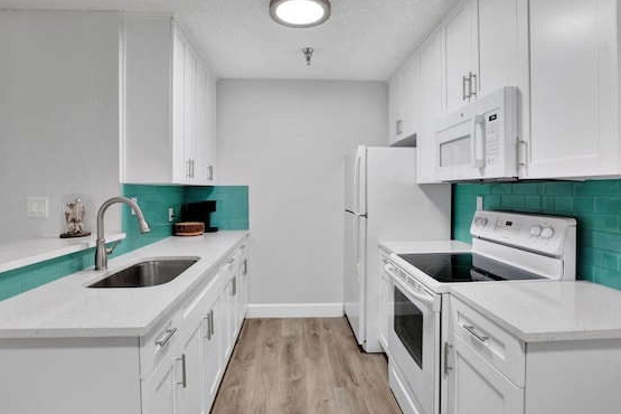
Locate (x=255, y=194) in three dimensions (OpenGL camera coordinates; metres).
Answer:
(-0.56, 0.13, -3.63)

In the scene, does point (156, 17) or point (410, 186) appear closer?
point (156, 17)

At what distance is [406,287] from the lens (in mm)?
1901

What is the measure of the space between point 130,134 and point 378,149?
5.60ft

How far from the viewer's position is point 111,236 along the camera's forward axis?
2.05 m

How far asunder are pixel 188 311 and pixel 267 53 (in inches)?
83.4

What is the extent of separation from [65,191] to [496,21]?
2492 mm

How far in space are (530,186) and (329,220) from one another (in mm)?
1993

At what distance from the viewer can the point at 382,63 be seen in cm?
307

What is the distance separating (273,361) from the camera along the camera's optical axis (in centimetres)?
272

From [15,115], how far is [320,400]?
251 cm

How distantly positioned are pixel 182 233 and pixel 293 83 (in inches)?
71.4

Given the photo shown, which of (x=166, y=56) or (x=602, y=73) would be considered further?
(x=166, y=56)

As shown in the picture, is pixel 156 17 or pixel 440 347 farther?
pixel 156 17

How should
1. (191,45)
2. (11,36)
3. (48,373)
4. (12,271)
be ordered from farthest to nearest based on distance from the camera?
(191,45), (11,36), (12,271), (48,373)

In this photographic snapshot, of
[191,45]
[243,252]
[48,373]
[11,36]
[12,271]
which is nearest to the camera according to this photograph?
[48,373]

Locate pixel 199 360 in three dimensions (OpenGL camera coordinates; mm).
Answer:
(-537, -743, -1749)

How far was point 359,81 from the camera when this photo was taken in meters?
3.59

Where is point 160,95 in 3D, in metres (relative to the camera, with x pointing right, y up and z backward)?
(-0.94, 0.70, -2.23)

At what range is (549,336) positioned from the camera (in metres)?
1.05

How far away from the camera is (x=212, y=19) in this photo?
7.43ft

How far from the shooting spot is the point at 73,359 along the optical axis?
42.6 inches

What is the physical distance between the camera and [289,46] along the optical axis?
271 cm
